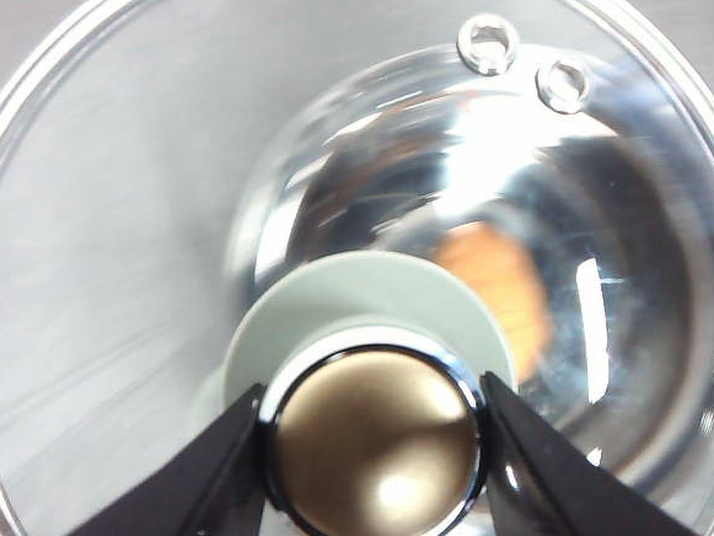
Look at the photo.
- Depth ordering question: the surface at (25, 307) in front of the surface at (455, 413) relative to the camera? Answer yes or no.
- No
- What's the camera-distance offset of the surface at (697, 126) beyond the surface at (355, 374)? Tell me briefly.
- Close to 16.3 cm.
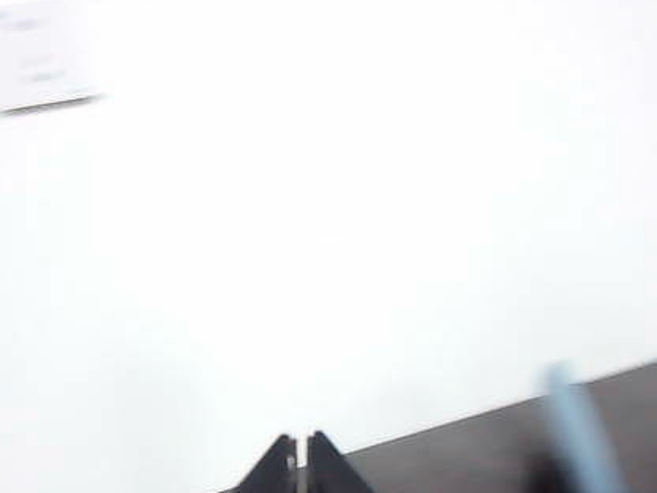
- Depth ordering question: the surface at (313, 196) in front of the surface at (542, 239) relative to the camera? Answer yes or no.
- Yes
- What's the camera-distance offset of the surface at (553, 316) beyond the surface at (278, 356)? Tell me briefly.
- Close to 13.5 cm.
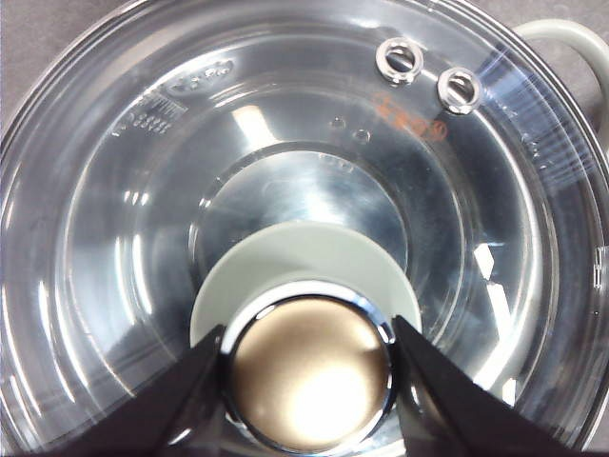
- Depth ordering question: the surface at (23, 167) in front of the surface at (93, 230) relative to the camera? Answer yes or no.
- Yes
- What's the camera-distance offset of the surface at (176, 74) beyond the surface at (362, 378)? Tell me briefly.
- Close to 7.0 cm.
